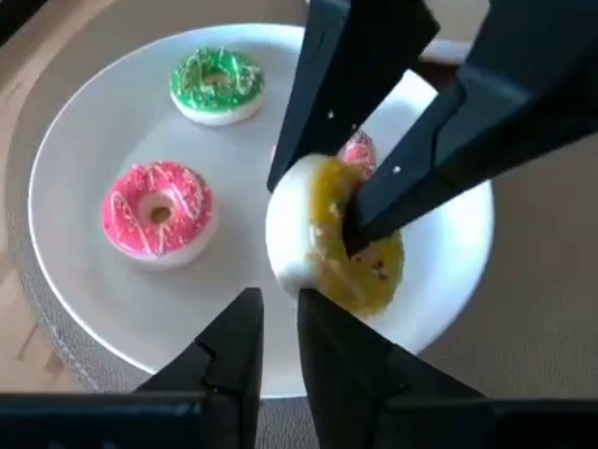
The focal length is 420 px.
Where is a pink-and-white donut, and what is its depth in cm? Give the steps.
Location: (159, 206)
Edges: (111, 188), (211, 238)
Size in pixels = sqrt((211 - 111)**2 + (238 - 188)**2) = 112 px
Physical size ~ 4.9 cm
Depth = focal length * physical size / size in pixels = 420 * 4.9 / 112 = 18.4 cm
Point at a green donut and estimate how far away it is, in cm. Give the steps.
Location: (216, 82)
Edges: (170, 80), (263, 80)
Size in pixels = 263 - 170 = 93 px
Physical size ~ 4.9 cm
Depth = focal length * physical size / size in pixels = 420 * 4.9 / 93 = 22.1 cm
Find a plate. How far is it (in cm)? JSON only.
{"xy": [144, 310], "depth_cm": 17.1}
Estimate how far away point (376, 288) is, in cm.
12.8
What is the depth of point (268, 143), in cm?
22.1
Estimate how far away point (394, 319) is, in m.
0.17
